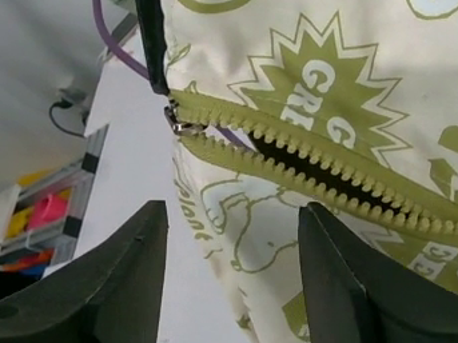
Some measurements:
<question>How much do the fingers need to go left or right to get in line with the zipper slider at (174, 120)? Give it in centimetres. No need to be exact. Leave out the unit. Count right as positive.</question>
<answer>-2</answer>
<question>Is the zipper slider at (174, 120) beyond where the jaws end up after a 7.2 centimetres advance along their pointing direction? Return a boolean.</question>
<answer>false</answer>
